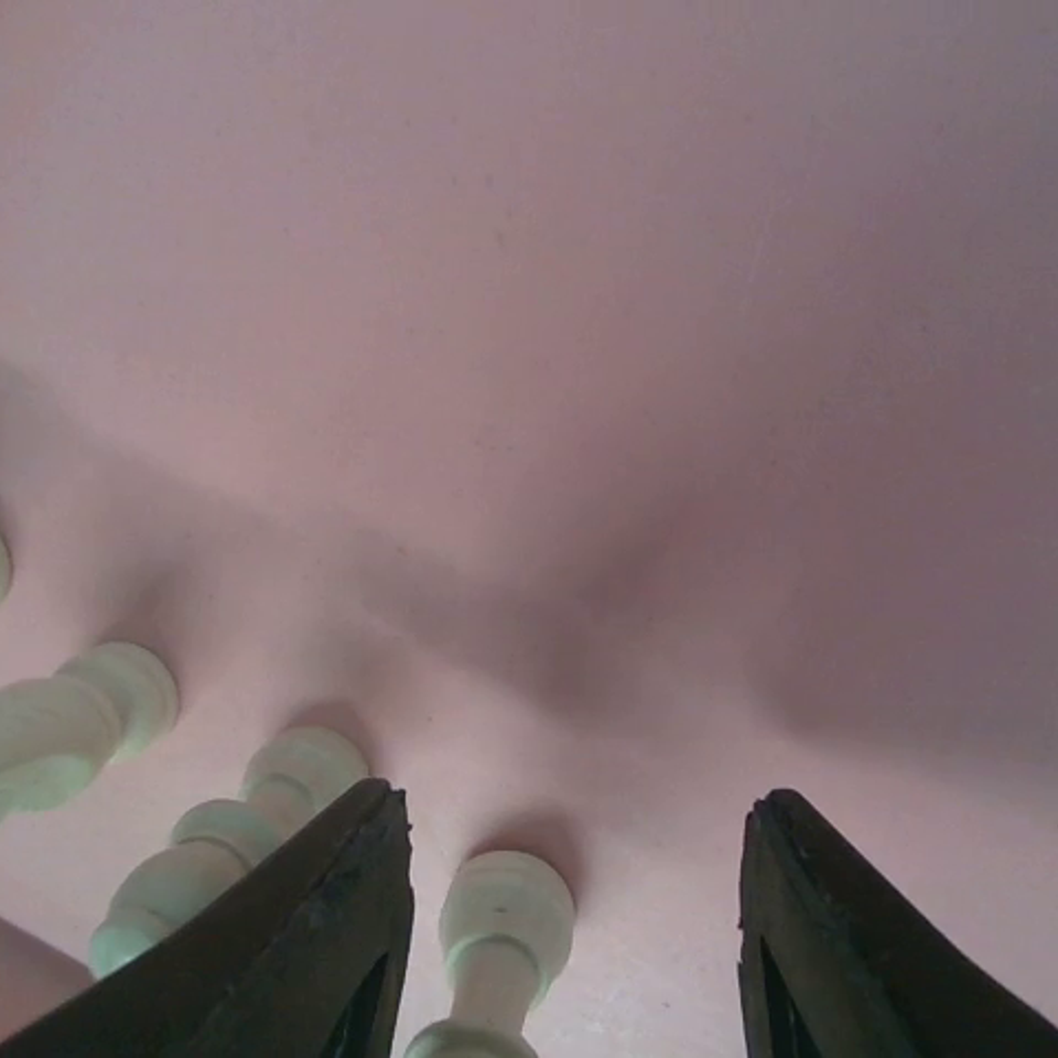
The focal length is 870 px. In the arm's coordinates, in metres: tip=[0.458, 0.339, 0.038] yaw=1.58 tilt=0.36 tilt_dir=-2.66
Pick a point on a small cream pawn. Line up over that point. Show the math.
Small cream pawn: pixel (508, 915)
Where the gripper would land: (609, 764)
Error right in the picture ≈ -0.011 m
Error up in the picture ≈ -0.017 m
Picture right, in the arm's axes = (cos(yaw), sin(yaw)) = (cos(1.58), sin(1.58)) = (-0.009, 1.000)
Picture up, in the arm's axes = (-sin(yaw), cos(yaw)) = (-1.000, -0.009)
Move = error right * picture right + error up * picture up = -0.011 * (-0.009, 1.000) + (-0.017) * (-1.000, -0.009) = (0.017, -0.011) m
New position = tip + move = (0.458, 0.339) + (0.017, -0.011) = (0.475, 0.328) m
Distance to move = sqrt(0.017^2 + (-0.011)^2) = 0.02025 m
Already lined up (within 0.02 m)? 0.02025 >= 0.02, so no
